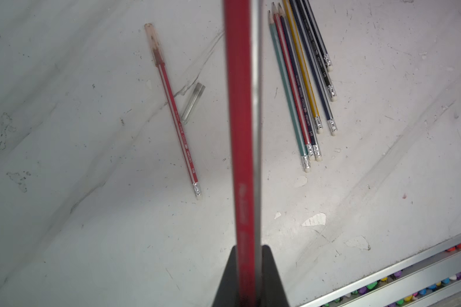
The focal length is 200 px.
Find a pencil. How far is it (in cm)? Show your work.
Location: (150, 30)
Edges: (148, 23), (198, 198)
Span in the image = sqrt((198 - 148)^2 + (198 - 23)^2) = 182 px
Physical span: about 20.4 cm
Depth = focal length * physical span / span in the image = 200 * 20.4 / 182 = 22.4 cm
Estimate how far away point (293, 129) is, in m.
0.24
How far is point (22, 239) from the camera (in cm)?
22.3
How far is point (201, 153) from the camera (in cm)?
23.4
